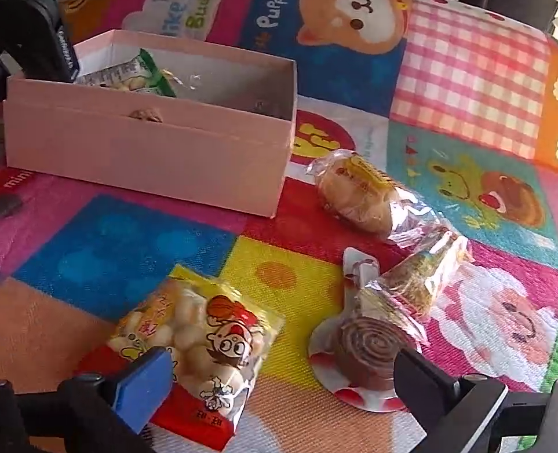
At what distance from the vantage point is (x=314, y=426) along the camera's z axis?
16.8cm

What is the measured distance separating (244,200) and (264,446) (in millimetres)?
159

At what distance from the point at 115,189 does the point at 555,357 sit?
315 mm

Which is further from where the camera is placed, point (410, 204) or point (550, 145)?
point (550, 145)

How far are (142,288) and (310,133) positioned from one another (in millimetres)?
282

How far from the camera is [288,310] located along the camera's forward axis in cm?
22.2

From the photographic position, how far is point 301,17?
49.0 centimetres

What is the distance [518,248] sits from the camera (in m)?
0.34

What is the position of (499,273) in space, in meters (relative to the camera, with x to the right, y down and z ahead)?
(0.171, 0.034, 0.304)

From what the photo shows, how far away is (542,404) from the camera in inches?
2.97

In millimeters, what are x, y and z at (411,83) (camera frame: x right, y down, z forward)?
(158, -173, 483)

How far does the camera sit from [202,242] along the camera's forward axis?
251 millimetres

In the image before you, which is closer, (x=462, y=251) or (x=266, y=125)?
(x=266, y=125)

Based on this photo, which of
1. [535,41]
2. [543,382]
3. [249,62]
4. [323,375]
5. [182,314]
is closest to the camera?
[182,314]

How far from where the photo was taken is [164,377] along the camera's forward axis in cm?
11.2

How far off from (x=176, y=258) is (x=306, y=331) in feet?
0.27

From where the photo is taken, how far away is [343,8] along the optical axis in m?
0.49

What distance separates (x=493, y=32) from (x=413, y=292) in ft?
1.44

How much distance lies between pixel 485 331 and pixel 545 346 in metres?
0.05

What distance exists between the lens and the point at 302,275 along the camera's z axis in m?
0.25

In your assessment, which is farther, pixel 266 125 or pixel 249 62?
pixel 249 62

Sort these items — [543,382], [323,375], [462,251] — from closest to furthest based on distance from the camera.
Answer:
[323,375] < [543,382] < [462,251]

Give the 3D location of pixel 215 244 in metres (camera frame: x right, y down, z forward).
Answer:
(-0.038, 0.010, 0.253)
